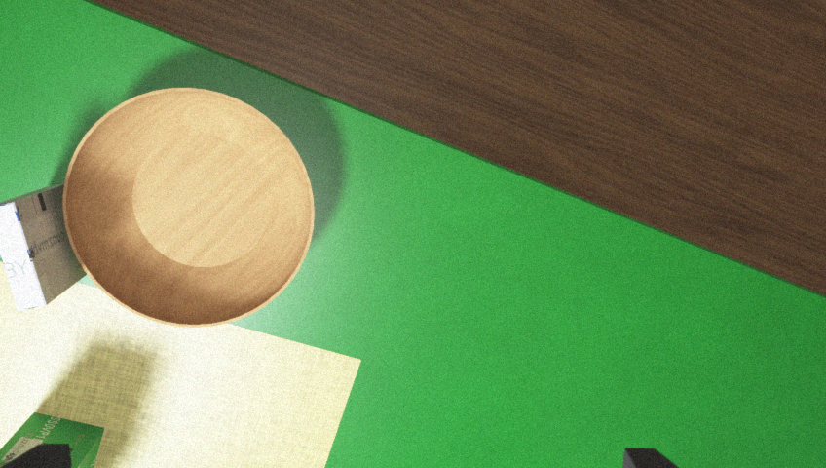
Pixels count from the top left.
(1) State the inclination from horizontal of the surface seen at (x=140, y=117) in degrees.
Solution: 53
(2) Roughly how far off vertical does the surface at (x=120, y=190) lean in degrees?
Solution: 50
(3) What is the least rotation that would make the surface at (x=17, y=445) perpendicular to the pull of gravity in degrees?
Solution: 90
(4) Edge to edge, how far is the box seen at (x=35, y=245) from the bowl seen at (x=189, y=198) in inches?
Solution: 0.2
